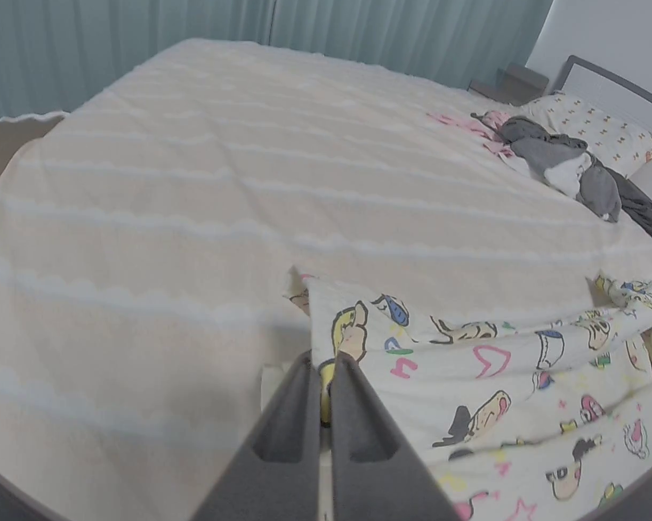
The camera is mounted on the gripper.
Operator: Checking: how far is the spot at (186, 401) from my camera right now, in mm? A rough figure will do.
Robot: 139 millimeters
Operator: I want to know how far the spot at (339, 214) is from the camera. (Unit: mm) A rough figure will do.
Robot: 271 millimeters
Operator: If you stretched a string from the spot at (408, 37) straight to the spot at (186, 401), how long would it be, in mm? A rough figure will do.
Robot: 1625 millimeters
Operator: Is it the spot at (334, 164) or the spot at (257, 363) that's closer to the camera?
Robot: the spot at (257, 363)
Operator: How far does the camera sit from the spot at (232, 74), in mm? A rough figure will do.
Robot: 517 millimeters
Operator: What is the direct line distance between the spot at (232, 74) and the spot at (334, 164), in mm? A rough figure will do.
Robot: 415 millimeters
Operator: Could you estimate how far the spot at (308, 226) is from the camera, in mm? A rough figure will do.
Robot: 248 millimeters
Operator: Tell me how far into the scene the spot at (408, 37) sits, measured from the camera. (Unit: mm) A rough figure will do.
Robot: 1096 millimeters
